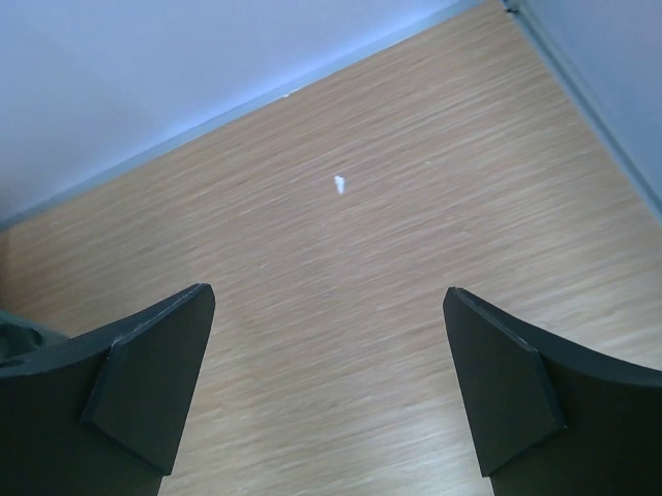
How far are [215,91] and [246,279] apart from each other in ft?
1.013

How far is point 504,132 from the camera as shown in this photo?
19.55 inches

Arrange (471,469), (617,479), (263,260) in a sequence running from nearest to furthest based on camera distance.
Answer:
(617,479), (471,469), (263,260)

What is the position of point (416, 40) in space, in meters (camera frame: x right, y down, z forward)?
(0.123, -0.304, 0.592)

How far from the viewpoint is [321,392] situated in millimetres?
456

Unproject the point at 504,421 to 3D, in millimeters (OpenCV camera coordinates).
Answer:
(42, 42, 98)

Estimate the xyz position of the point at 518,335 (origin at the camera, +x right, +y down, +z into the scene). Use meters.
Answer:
(0.045, 0.021, 0.096)

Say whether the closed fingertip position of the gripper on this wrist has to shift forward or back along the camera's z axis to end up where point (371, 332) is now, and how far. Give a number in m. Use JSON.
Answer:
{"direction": "forward", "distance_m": 0.313}

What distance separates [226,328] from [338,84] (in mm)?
388

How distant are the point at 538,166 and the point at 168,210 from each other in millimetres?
516

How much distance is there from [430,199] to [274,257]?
212 millimetres

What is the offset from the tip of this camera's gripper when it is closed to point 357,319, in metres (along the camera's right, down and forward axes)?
(0.032, 0.066, 0.322)

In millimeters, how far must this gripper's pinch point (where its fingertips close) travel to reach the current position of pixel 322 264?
360

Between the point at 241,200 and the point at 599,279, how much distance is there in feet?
1.476

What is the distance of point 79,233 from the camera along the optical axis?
2.173ft

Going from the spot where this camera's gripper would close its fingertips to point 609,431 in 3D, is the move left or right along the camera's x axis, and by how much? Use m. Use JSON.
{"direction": "right", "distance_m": 0.045}

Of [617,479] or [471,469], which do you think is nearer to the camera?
[617,479]

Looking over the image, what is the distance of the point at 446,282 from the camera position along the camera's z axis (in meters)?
0.456

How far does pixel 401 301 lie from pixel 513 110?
0.279 metres

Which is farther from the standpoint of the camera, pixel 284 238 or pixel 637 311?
pixel 284 238

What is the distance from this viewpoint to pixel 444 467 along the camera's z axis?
1.297 ft

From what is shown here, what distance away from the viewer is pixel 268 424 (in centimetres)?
46.1

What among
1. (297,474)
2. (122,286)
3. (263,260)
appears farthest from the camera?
(122,286)

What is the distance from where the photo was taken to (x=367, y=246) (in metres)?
0.499

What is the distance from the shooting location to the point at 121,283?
596mm

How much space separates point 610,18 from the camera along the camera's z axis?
434 mm

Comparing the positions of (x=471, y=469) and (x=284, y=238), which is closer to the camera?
(x=471, y=469)
